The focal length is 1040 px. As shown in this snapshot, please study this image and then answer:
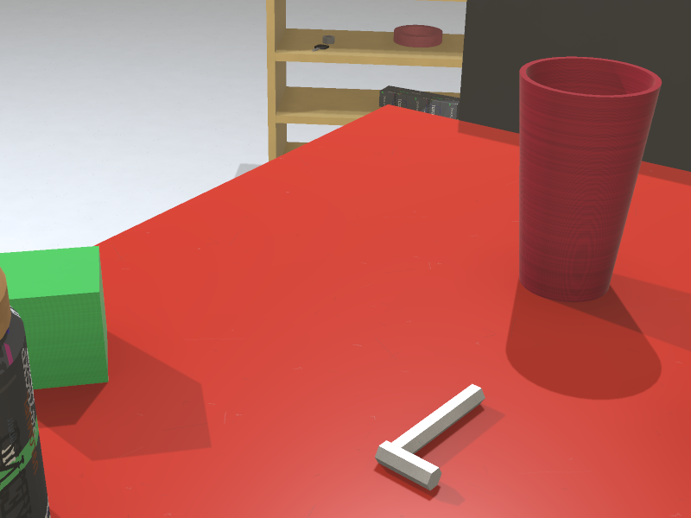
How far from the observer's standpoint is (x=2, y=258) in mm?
461

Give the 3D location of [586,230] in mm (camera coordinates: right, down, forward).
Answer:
(117, -14, 506)

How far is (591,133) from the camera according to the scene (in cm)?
47.9

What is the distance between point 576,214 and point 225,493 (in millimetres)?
221

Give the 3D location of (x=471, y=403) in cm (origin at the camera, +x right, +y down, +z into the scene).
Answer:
(5.3, 6.1, 43.6)

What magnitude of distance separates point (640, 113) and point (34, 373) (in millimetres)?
295

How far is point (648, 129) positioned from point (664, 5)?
355mm

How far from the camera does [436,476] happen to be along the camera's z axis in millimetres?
394

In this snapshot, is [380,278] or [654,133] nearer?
[380,278]

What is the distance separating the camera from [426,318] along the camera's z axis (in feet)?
1.68

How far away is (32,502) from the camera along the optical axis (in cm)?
34.2

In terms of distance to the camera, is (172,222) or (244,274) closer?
(244,274)

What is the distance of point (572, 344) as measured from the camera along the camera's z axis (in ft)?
1.61

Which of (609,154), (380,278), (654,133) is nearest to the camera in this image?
(609,154)

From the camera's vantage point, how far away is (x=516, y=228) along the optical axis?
0.61m

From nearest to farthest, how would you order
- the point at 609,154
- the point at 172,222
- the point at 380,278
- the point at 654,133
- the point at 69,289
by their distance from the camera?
1. the point at 69,289
2. the point at 609,154
3. the point at 380,278
4. the point at 172,222
5. the point at 654,133

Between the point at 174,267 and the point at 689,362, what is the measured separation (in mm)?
264

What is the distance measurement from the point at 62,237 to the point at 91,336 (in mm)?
2081

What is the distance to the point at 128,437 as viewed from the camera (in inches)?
16.55

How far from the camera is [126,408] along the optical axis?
0.44 metres

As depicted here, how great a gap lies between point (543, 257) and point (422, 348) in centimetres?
8.4

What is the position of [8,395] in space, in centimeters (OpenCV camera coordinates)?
(-10.3, 4.2, 31.7)

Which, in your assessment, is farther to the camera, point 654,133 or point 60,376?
point 654,133
